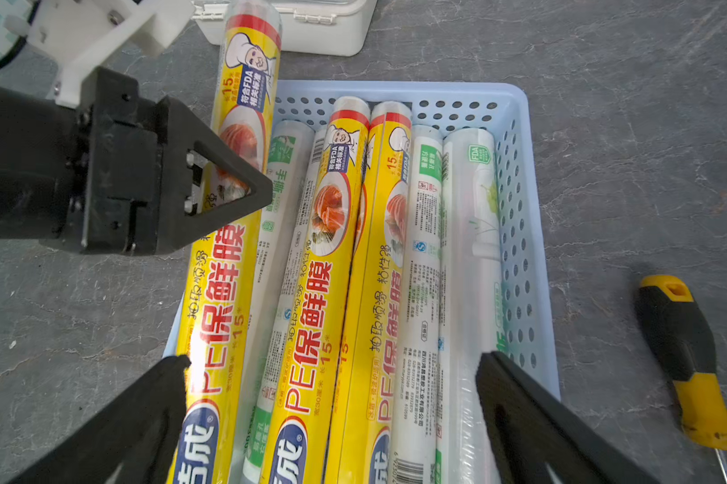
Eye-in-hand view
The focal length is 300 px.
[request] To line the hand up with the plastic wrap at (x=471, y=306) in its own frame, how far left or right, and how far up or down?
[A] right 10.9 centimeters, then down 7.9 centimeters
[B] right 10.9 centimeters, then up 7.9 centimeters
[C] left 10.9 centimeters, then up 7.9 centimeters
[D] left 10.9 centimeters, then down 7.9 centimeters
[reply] A
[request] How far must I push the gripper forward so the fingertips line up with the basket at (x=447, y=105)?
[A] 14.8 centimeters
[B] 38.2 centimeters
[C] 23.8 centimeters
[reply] C
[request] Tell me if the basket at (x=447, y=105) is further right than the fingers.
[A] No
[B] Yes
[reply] B
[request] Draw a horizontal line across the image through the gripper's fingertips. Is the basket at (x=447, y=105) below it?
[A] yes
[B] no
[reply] B
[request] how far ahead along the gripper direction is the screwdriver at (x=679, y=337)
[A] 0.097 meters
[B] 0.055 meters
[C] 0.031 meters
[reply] A
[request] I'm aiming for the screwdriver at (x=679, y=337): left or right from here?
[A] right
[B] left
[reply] A
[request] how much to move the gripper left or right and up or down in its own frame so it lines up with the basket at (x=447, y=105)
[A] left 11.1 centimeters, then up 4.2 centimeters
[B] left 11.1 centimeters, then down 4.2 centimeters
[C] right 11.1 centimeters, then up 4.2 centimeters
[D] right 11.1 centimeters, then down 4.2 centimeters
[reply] C
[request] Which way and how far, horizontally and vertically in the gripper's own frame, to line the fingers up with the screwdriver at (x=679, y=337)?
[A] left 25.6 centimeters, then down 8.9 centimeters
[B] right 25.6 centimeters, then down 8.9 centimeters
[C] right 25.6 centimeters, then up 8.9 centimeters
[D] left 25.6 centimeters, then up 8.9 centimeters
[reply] B
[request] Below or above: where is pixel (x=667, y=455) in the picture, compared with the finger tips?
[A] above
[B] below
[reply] B
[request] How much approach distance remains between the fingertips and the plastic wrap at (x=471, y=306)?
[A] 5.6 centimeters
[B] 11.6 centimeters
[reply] B
